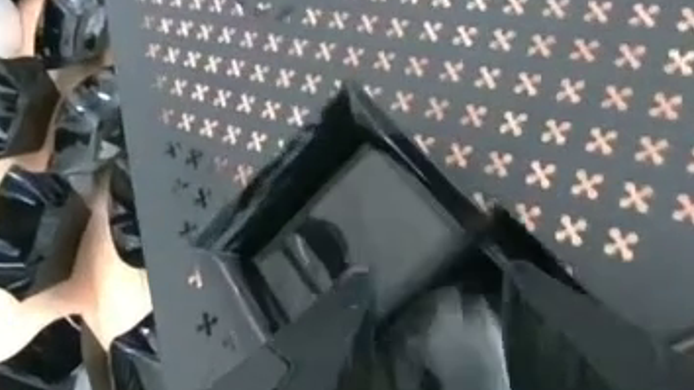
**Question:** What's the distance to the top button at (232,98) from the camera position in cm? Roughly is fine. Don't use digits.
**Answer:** No top button in this image

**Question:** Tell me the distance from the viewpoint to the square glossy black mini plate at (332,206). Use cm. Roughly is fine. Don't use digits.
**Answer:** Seventeen centimetres

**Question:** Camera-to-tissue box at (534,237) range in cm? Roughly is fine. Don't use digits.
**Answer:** No tissue box in this image

